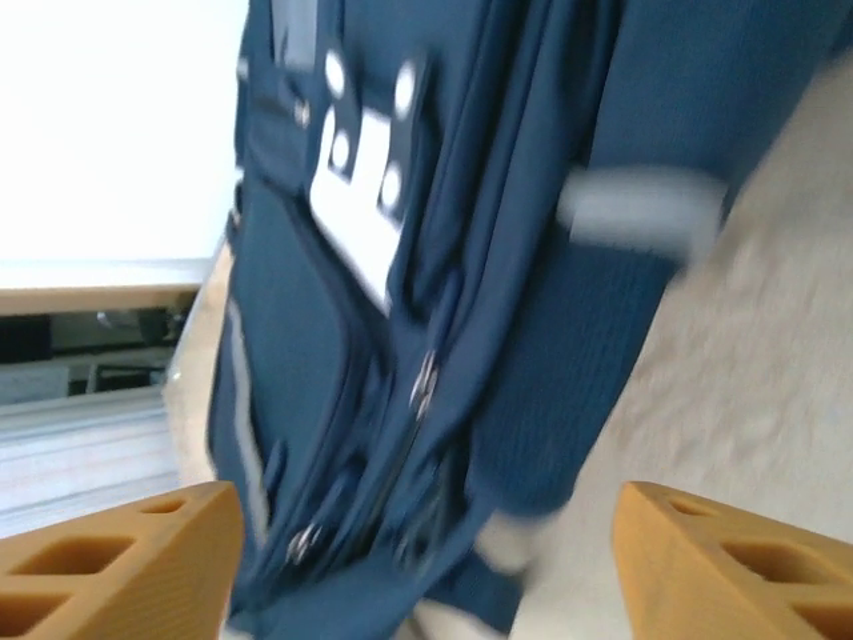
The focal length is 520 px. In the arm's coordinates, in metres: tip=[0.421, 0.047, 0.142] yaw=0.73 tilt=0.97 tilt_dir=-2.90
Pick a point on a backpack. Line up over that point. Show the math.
Backpack: at (481, 186)
Where the gripper would land: (734, 412)
Gap right in the picture ≈ -0.042 m
Gap up in the picture ≈ 0.072 m
Picture right, in the arm's axes = (cos(yaw), sin(yaw)) = (cos(0.73), sin(0.73)) = (0.745, 0.667)
Picture up, in the arm's axes = (-sin(yaw), cos(yaw)) = (-0.667, 0.745)
Move = gap right * picture right + gap up * picture up = -0.042 * (0.745, 0.667) + 0.072 * (-0.667, 0.745) = (-0.079, 0.026) m
New position = tip + move = (0.421, 0.047) + (-0.079, 0.026) = (0.342, 0.073) m
Length of the move = sqrt((-0.079)^2 + 0.026^2) = 0.083 m
Lined up before moving (within 0.02 m)? 0.083 >= 0.02, so no
